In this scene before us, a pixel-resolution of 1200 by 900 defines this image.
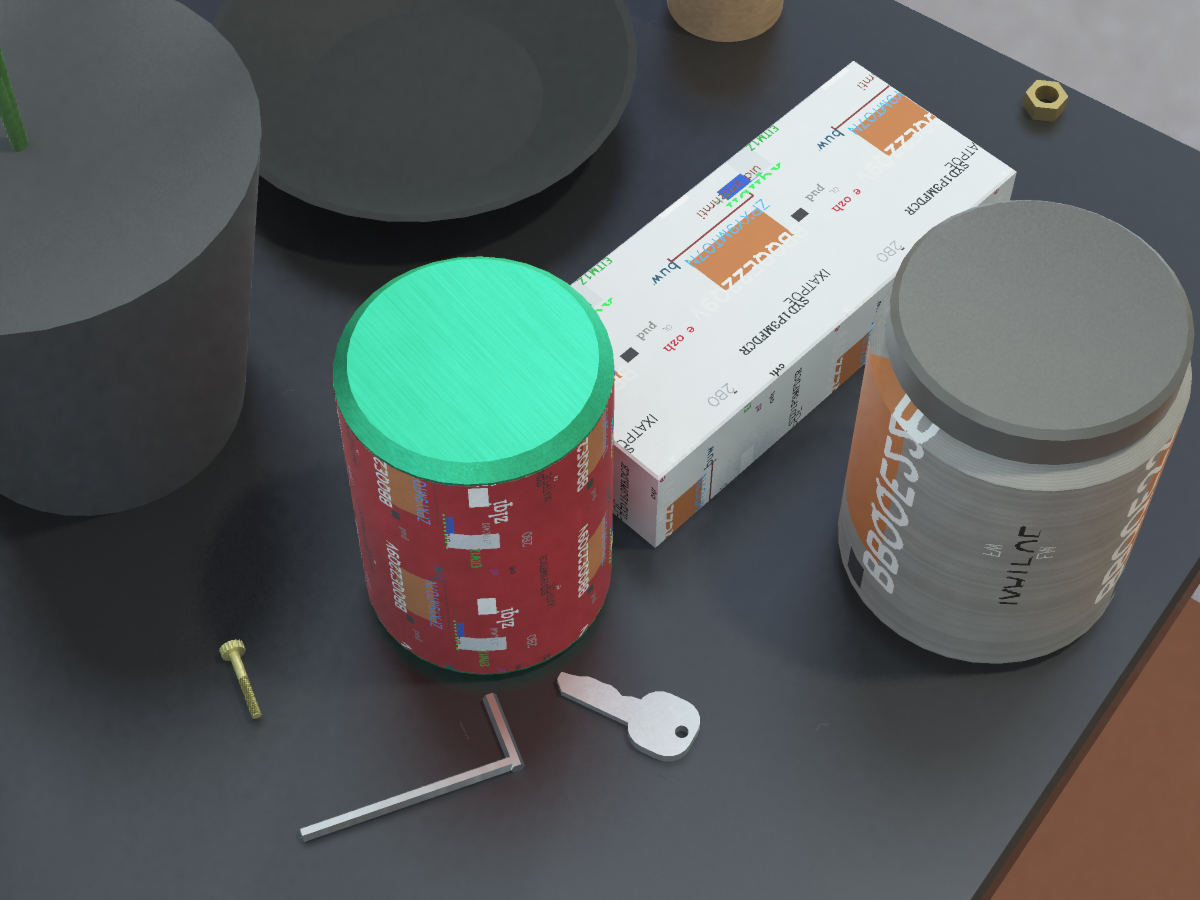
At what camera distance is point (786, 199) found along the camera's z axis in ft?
2.302

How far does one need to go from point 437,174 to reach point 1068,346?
0.861 ft

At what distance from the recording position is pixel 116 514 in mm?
681

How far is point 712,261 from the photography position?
687 mm

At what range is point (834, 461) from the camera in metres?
0.693

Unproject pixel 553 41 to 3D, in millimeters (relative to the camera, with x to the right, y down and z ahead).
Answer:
(-16, -144, 781)

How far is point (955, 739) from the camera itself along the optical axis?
0.639 m

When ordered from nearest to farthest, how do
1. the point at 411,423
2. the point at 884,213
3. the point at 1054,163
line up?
the point at 411,423 < the point at 884,213 < the point at 1054,163

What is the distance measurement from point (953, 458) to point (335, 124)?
289 millimetres

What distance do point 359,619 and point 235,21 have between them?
0.764 feet

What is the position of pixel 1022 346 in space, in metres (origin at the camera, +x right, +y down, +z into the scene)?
(0.109, -0.027, 0.570)

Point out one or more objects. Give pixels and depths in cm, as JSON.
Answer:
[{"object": "nut", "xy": [1046, 93], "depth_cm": 77.6}, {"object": "key", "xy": [640, 715], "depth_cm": 63.9}]

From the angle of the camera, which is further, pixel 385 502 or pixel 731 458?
pixel 731 458

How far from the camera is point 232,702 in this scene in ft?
2.117

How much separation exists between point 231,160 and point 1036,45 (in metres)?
0.733

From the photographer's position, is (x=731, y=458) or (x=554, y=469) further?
(x=731, y=458)

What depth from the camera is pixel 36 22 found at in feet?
2.079

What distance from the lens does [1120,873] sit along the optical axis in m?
1.400
